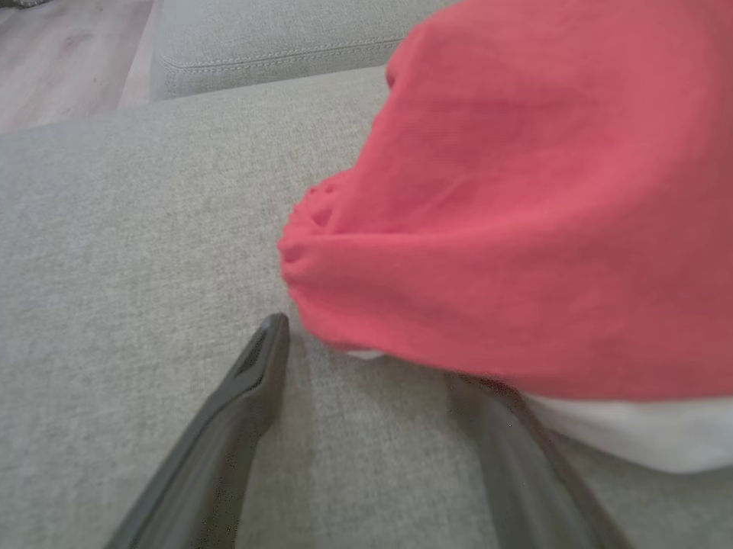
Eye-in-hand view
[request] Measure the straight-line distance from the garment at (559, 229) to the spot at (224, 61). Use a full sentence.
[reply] The vector from the garment at (559, 229) to the spot at (224, 61) has a length of 15.5 inches.
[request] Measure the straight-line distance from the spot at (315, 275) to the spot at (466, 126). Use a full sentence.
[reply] The vector from the spot at (315, 275) to the spot at (466, 126) has a length of 1.7 inches.
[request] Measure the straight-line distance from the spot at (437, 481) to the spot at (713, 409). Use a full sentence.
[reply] The vector from the spot at (437, 481) to the spot at (713, 409) has a length of 2.2 inches.
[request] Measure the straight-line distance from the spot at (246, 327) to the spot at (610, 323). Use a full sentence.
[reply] The vector from the spot at (246, 327) to the spot at (610, 323) has a length of 3.5 inches.
